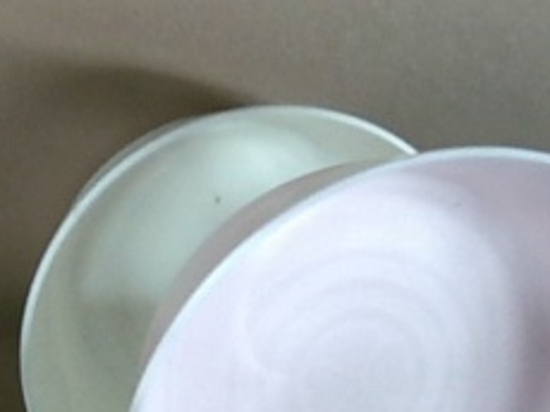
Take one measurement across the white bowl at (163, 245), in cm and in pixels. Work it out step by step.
Real size ≈ 9.9 cm
Edge pixels: (22, 385), (313, 107)
Size in the image = √((313 - 22)² + (385 - 107)²) = 402 px
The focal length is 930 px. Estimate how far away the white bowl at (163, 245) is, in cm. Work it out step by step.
Depth = focal length · real size / size in the image = 930 · 9.9 / 402 = 22.9 cm
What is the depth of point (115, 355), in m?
0.234
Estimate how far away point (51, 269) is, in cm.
22.8
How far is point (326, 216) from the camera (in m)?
0.192
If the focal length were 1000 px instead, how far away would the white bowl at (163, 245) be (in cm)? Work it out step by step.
Depth = focal length · real size / size in the image = 1000 · 9.9 / 402 = 24.6 cm
